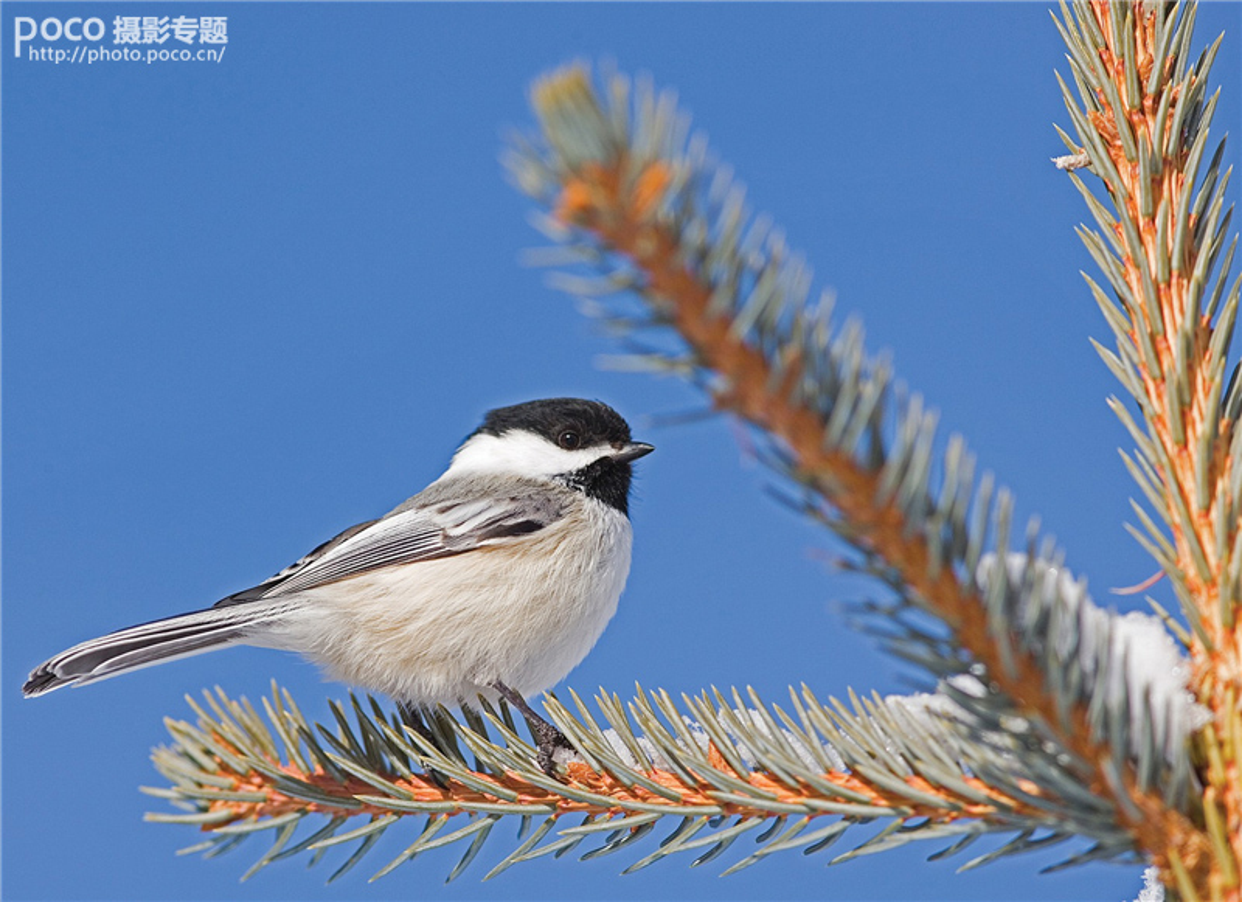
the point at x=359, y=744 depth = 352 mm
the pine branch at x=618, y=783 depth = 327 mm
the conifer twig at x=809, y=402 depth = 238 mm
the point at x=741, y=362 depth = 235 mm
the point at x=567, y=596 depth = 486 mm
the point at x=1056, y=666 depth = 247 mm
